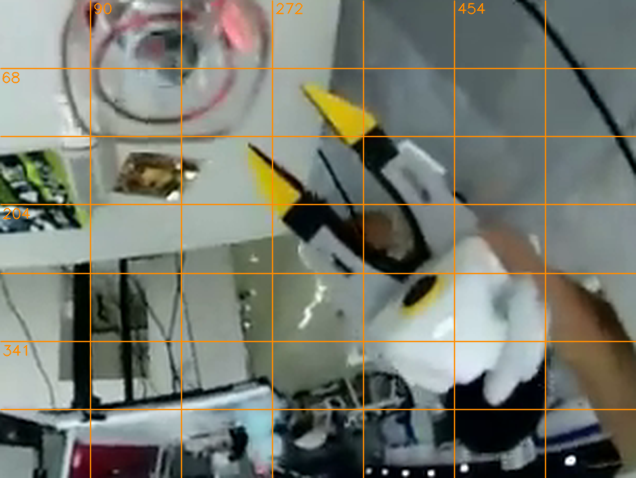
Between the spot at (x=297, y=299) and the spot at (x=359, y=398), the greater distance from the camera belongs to the spot at (x=359, y=398).
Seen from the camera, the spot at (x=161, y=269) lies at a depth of 1.97 m.
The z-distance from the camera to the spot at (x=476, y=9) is 0.23 m.
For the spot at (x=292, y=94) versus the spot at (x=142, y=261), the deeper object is the spot at (x=142, y=261).
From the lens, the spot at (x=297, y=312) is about 3.54 m away.
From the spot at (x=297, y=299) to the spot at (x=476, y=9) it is 3.09 m.
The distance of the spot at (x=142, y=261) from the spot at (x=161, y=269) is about 0.10 m.
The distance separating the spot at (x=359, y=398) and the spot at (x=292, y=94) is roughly 6.02 m.
